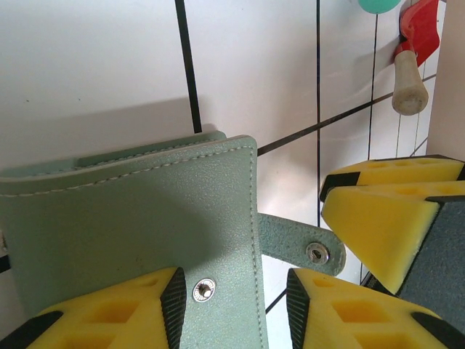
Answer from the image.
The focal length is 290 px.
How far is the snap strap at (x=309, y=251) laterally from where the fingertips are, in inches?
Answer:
1.1 inches to the right.
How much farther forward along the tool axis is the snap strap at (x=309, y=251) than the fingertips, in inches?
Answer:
0.7 inches.
